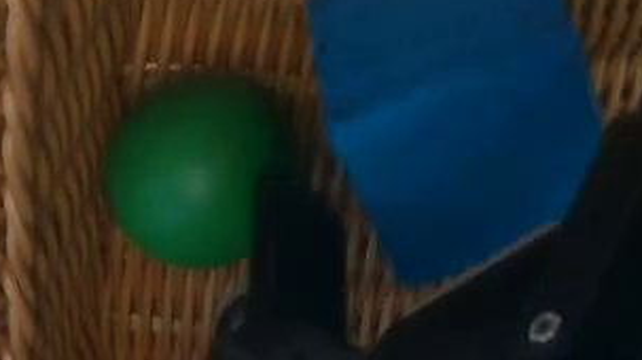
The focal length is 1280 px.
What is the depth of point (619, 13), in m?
0.298
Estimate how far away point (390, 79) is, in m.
0.248
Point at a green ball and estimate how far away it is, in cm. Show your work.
Position in the image: (189, 159)
Opposite edges: (155, 255), (235, 77)
Size in the image = sqrt((235 - 155)**2 + (255 - 77)**2) = 195 px
Actual size ~ 4.4 cm
Depth = focal length * actual size / size in the image = 1280 * 4.4 / 195 = 28.9 cm
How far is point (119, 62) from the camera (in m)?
0.288
